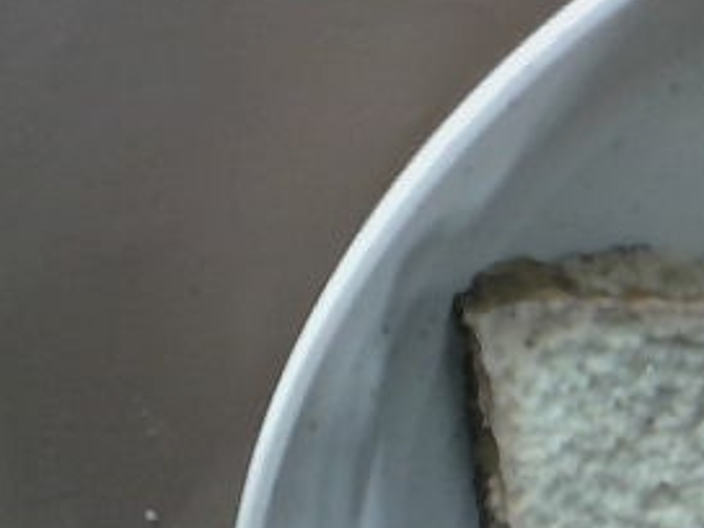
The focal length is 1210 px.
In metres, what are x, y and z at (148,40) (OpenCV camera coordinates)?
(-0.024, -0.027, 0.143)

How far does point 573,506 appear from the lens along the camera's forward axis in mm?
179

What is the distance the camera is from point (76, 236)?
0.499 ft

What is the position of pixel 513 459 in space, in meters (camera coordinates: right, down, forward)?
(0.022, 0.027, 0.175)

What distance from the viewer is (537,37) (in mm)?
152

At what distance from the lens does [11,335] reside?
0.515ft

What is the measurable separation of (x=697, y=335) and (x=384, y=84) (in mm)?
58

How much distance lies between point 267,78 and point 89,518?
0.07 meters

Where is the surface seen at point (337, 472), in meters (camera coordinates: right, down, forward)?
(-0.002, 0.029, 0.173)

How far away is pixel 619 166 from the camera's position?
0.17 m

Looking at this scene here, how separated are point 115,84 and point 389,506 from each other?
7.5 centimetres

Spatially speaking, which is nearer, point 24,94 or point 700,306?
point 24,94

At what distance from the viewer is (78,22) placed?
14.0cm

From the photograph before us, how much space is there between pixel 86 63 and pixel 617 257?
0.08m

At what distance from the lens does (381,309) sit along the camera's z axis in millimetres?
164

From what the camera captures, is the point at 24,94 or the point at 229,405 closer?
the point at 24,94

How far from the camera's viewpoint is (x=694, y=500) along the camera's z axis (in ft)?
0.60

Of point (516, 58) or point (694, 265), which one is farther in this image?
point (694, 265)

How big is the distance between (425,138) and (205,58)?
1.18 inches

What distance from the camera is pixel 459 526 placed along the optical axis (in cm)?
18.5
